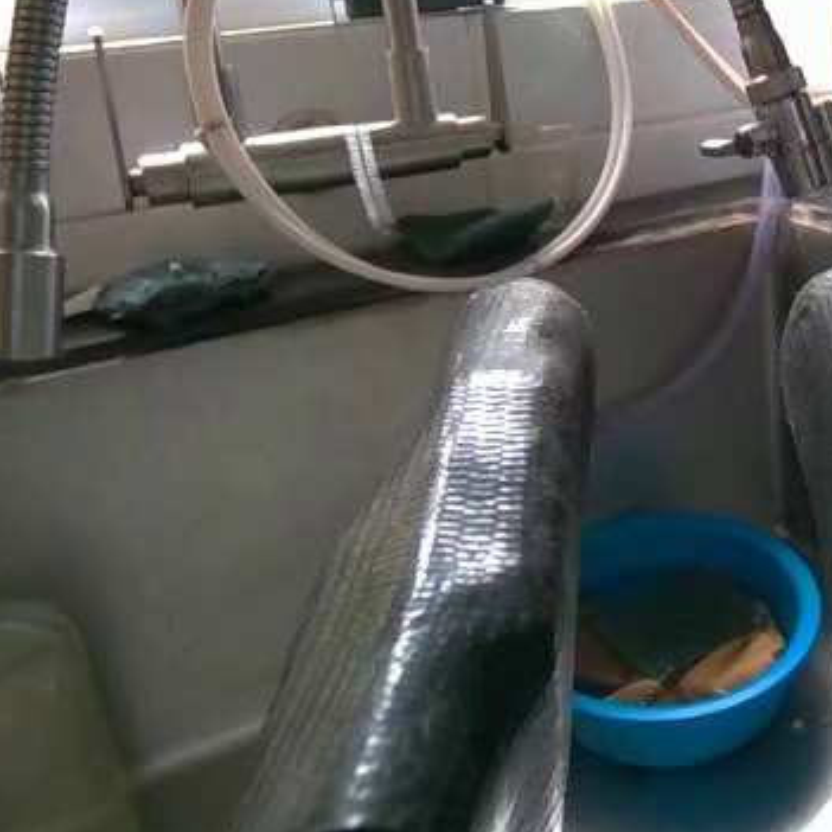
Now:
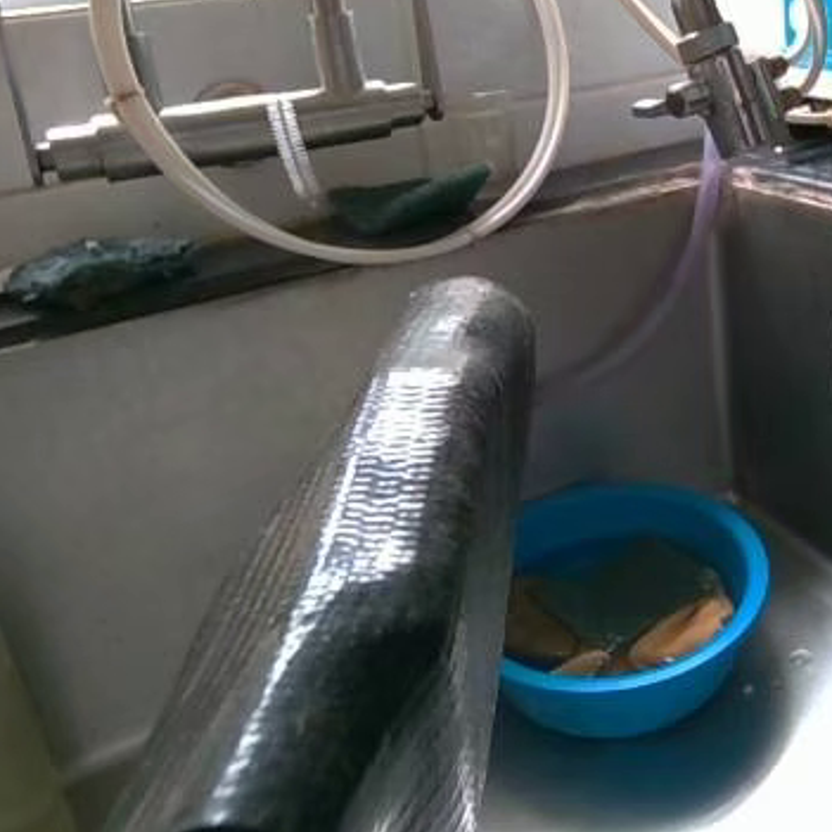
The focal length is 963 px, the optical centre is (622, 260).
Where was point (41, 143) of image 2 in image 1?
[134, 169]
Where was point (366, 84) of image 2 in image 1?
[438, 117]
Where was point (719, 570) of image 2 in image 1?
[770, 604]
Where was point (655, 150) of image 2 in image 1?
[713, 184]
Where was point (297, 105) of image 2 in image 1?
[374, 136]
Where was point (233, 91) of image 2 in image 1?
[310, 121]
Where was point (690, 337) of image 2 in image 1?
[745, 370]
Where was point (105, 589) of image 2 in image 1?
[176, 599]
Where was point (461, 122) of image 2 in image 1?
[527, 155]
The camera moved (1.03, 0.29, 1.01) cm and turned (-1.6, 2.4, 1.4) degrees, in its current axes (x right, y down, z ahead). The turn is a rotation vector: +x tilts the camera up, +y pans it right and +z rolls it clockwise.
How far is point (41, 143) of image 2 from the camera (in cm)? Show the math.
In image 1: (134, 169)
Lens distortion: small
Corrected for the turn = (134, 169) rotated by (1.6, -2.4, -1.4) degrees = (78, 152)
Disparity in x = 78 - 41 = 37 px
Pixels from centre = 78 - 622 = -544 px
Depth = (focal length * move right - pixels from centre * move ahead) / disparity = (963 * 1.03 - (-544) * 1.01) / 37 = (991.89 - (-549.44)) / 37 = 1541.33 / 37 = 41.7 cm
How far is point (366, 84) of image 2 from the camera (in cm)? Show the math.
In image 1: (438, 117)
Lens distortion: small
Corrected for the turn = (438, 117) rotated by (1.6, -2.4, -1.4) degrees = (391, 93)
Disparity in x = 391 - 366 = 25 px
Pixels from centre = 391 - 622 = -231 px
Depth = (focal length * move right - pixels from centre * move ahead) / disparity = (963 * 1.03 - (-231) * 1.01) / 25 = (991.89 - (-233.31)) / 25 = 1225.2 / 25 = 49.0 cm
